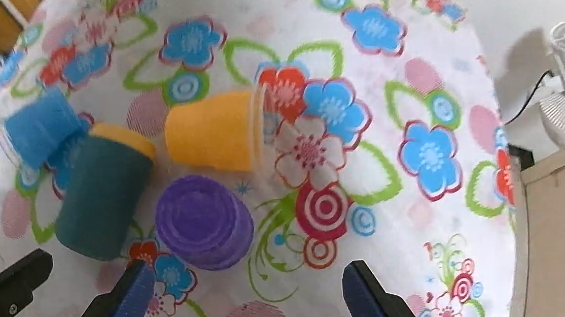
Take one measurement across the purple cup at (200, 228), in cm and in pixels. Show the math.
Real size ~ 5.2 cm
Endpoints: (181, 257), (228, 189)
Size in the image = sqrt((228 - 181)**2 + (257 - 189)**2) = 83 px
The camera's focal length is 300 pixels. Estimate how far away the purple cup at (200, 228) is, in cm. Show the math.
Depth = focal length * real size / size in the image = 300 * 5.2 / 83 = 18.8 cm
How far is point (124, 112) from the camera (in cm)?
30.1
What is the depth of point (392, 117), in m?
0.285
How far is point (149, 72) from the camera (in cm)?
31.3
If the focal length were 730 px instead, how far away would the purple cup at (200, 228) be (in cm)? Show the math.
Depth = focal length * real size / size in the image = 730 * 5.2 / 83 = 45.7 cm
